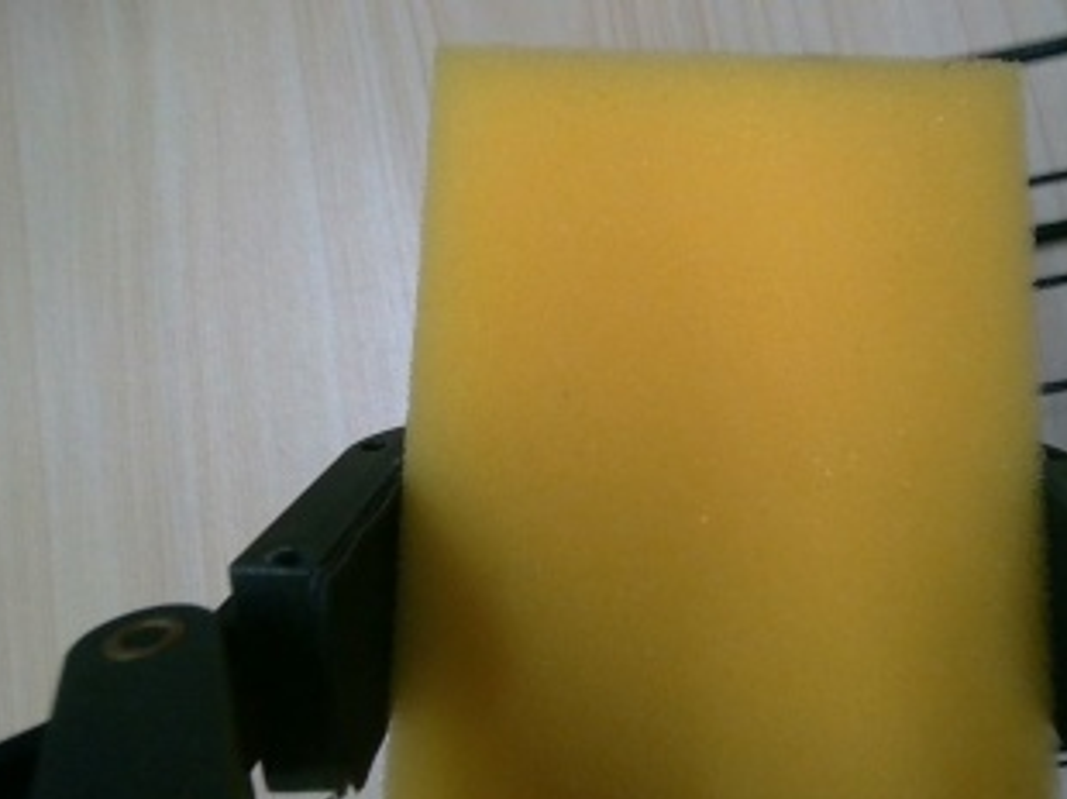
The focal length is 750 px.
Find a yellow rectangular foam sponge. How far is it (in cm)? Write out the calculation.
Location: (721, 614)
Endpoints: (407, 439), (1034, 439)
Span in the image = 1034 - 407 = 627 px
Physical span ≈ 6.5 cm
Distance = focal length × physical span / span in the image = 750 × 6.5 / 627 = 7.8 cm
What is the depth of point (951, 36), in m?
0.171
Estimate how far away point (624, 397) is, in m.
0.075
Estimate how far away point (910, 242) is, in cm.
7.6
